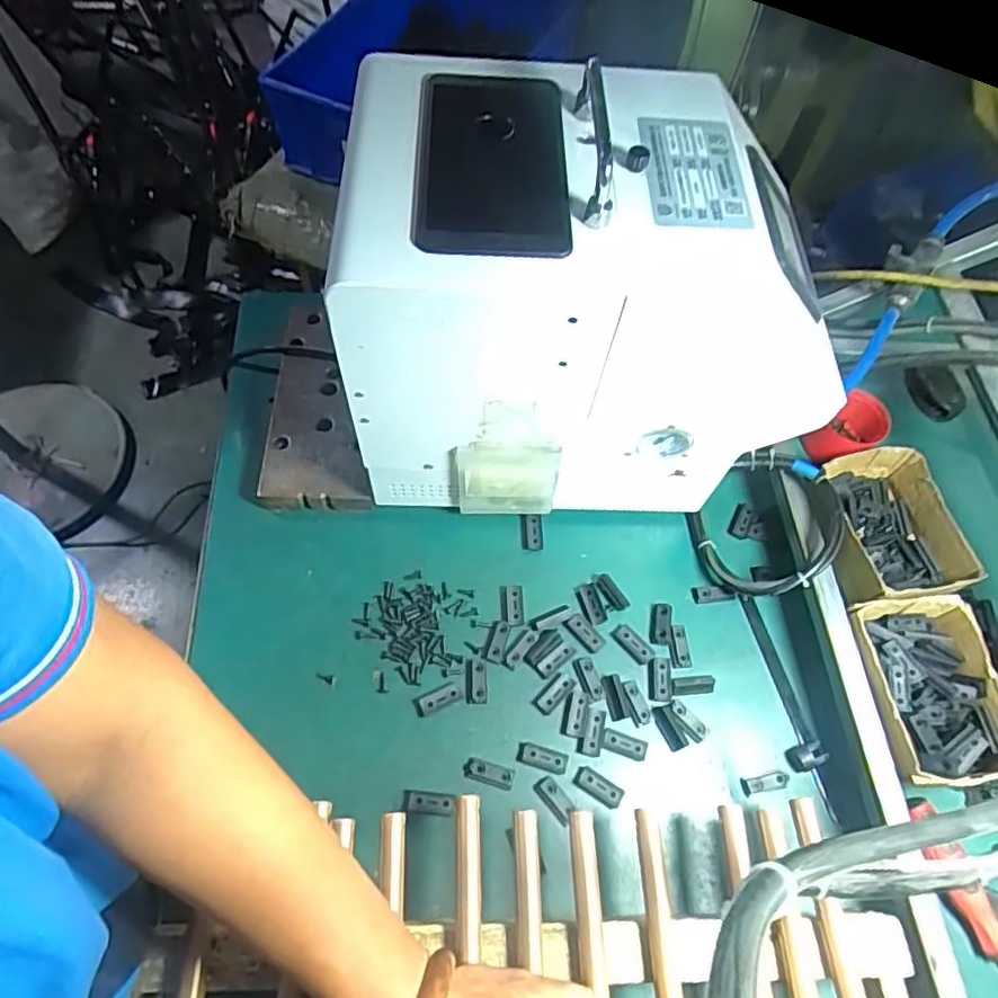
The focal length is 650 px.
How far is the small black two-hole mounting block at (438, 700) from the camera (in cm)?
52.0
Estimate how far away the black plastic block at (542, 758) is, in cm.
50.3
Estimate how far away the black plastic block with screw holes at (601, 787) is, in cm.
49.9
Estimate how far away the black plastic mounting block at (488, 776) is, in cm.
49.6
